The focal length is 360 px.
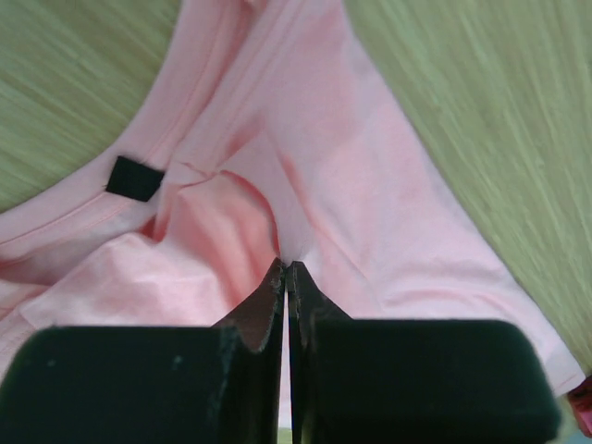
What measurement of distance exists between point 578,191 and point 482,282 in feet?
0.33

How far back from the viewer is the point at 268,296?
103 millimetres

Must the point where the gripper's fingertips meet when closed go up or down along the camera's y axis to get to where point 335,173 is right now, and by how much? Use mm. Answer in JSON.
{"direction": "up", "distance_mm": 44}

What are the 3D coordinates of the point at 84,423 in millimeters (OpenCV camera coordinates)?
(-17, 16, 29)

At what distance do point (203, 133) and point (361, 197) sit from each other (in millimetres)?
93

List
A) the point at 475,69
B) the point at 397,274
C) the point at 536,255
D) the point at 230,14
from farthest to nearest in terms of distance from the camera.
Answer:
the point at 536,255
the point at 397,274
the point at 475,69
the point at 230,14

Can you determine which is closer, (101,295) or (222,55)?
(222,55)

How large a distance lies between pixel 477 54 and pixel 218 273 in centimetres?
17.0

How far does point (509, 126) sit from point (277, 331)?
0.21 metres

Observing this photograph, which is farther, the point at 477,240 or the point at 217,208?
the point at 477,240

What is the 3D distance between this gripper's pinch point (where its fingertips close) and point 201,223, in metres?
0.05

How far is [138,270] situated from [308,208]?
0.09 meters

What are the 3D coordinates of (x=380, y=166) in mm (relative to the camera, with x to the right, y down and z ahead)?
(45, -31, 195)

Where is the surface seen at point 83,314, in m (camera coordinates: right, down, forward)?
(-0.096, 0.041, 0.163)

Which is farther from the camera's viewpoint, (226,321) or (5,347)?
(5,347)

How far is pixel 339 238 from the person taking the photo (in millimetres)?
208

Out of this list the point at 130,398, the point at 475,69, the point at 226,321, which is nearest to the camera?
the point at 130,398

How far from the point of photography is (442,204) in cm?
22.5

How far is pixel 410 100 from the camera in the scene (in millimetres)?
182

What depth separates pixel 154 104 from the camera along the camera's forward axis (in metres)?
0.14

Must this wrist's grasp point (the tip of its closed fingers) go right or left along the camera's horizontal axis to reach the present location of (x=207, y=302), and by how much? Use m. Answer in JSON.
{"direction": "left", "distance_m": 0.042}

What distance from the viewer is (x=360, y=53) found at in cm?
15.8

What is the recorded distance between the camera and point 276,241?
17.6 centimetres

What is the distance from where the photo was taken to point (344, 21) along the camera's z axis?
14.9 cm

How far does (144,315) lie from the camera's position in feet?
0.58

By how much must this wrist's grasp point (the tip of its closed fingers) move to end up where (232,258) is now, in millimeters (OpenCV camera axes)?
(-28, -2, 27)

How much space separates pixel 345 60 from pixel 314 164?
4.9 cm
